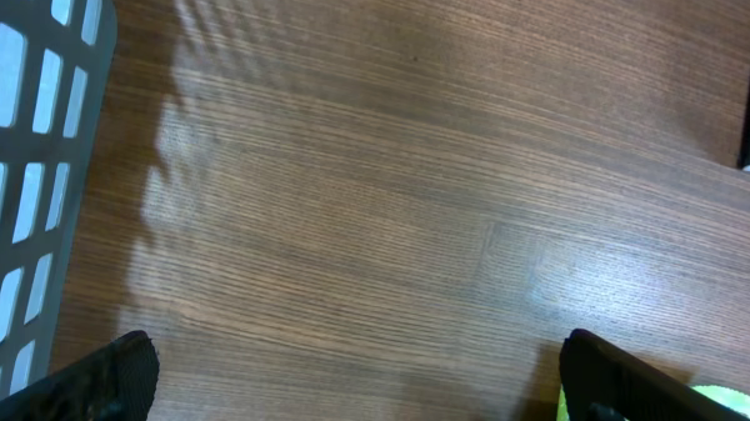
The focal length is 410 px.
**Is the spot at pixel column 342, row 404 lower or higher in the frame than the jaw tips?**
Lower

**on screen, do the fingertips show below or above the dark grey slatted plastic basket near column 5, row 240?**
Below

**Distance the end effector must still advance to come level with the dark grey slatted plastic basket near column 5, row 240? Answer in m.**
0.049 m

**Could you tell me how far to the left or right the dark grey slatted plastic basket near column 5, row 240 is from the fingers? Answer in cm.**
Left by 12.3 cm

